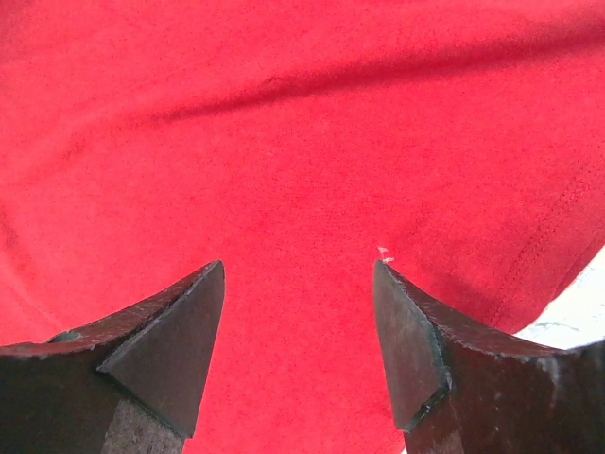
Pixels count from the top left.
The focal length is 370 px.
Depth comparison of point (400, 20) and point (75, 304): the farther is point (75, 304).
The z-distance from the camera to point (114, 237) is 28 centimeters.
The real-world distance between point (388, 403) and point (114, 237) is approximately 23 centimeters.
